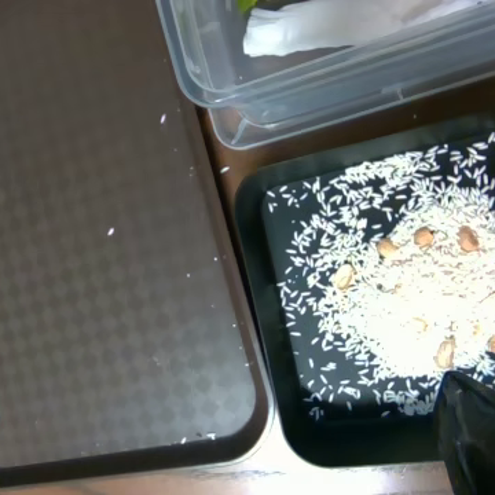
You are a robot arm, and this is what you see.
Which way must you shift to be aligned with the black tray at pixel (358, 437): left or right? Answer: right
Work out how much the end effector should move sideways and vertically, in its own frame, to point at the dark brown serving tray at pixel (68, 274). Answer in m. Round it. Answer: left by 0.11m, then down by 0.10m
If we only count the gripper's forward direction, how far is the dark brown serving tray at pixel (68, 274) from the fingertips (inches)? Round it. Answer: 9in
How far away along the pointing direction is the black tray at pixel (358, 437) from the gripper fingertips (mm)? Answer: 142mm
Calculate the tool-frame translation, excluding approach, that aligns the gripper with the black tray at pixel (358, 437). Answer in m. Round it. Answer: right by 0.10m, then down by 0.17m
